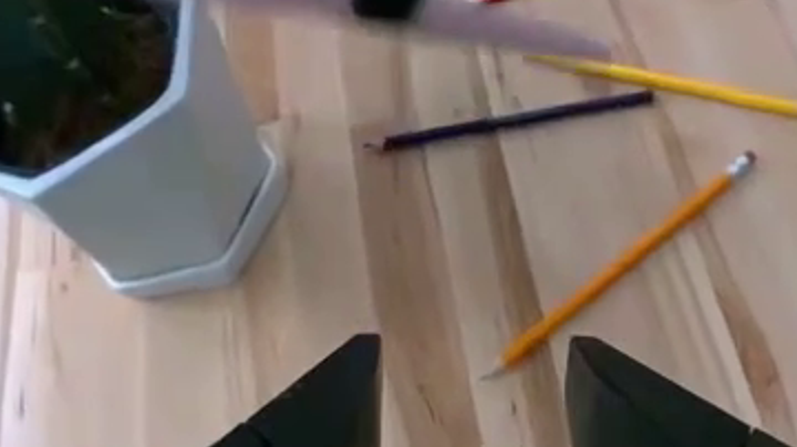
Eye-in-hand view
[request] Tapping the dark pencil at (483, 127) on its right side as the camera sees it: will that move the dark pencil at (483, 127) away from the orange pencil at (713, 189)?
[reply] yes
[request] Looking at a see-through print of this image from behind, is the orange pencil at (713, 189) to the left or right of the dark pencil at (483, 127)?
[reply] left
